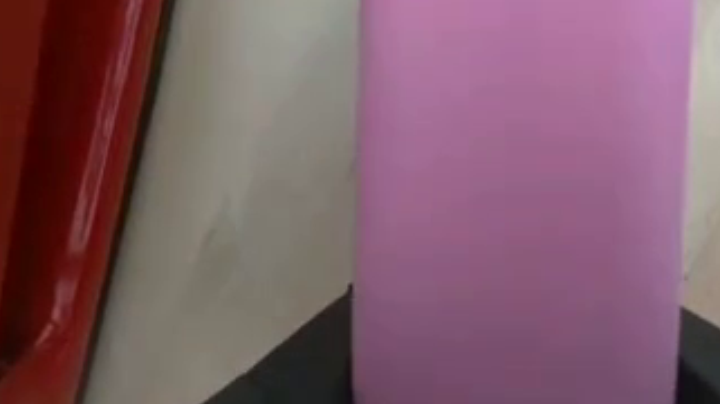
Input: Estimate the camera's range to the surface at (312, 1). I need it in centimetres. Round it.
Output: 13 cm
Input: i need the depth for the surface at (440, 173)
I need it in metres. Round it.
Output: 0.07 m
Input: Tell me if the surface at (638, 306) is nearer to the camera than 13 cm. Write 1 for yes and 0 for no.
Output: 1
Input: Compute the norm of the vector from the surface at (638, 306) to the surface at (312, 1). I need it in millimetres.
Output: 88 mm
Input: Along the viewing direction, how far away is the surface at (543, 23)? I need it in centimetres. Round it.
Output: 6 cm
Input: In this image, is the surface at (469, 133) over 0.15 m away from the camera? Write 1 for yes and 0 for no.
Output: 0
